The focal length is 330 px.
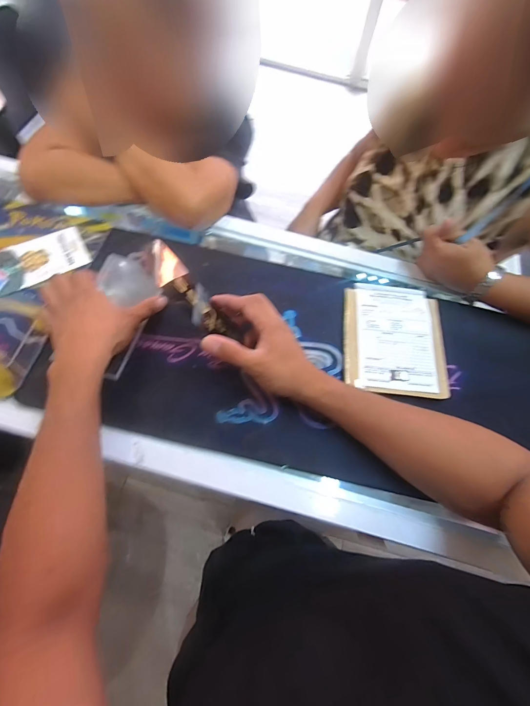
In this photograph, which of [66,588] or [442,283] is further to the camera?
[442,283]

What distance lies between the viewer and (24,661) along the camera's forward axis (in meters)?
0.23

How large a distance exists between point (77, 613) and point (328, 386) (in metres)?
0.30

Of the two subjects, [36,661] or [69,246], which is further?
[69,246]

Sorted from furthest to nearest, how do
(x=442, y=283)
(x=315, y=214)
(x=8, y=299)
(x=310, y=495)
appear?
1. (x=315, y=214)
2. (x=442, y=283)
3. (x=8, y=299)
4. (x=310, y=495)

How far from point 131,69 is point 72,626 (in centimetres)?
65.5

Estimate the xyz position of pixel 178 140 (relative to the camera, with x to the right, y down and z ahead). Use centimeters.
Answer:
(-14.4, -35.6, 54.4)

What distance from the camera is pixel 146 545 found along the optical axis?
1245 mm

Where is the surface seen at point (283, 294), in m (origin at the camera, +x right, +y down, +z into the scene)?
(0.029, -0.092, 0.512)

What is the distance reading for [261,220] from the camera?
2.05 meters

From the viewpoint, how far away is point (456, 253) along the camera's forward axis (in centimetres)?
44.4

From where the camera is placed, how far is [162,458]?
1.266 feet

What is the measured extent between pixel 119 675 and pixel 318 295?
4.689 ft

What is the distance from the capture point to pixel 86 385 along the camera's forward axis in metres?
0.33

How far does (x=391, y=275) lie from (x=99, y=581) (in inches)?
21.84

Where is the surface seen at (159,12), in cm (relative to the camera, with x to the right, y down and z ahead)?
(-14.6, -47.3, 45.2)

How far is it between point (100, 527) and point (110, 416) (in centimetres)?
12.0

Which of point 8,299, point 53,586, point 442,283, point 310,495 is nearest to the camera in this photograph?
point 53,586

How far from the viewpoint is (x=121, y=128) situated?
1.613ft

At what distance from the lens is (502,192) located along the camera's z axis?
1.558 ft

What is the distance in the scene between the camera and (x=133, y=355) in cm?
43.1

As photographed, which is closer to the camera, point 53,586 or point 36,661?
point 36,661

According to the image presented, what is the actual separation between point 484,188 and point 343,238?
25.3 cm
